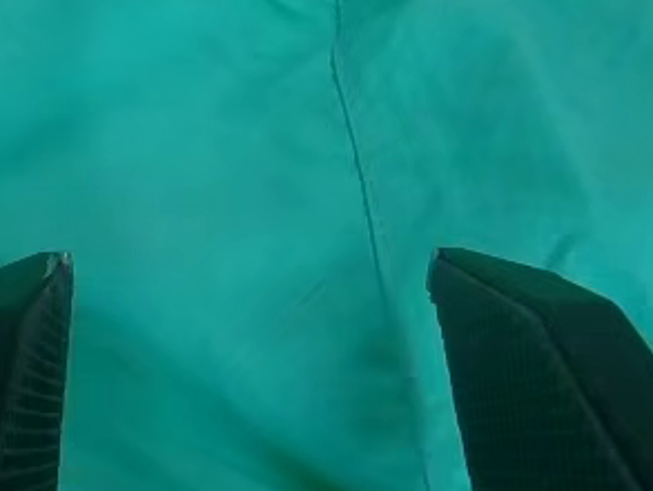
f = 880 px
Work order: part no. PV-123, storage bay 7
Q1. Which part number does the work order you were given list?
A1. The work order lists part number PV-123.

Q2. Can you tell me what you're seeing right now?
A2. I see smooth teal-green fabric with a seam or crease running down it, between the two dark fingers of my gripper.

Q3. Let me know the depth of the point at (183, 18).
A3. I'd say 149 millimetres.

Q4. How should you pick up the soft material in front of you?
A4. Pinch a fold gently

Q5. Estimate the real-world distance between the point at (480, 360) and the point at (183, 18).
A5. About 86 millimetres.

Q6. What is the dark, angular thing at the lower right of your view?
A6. One of my gripper's fingers

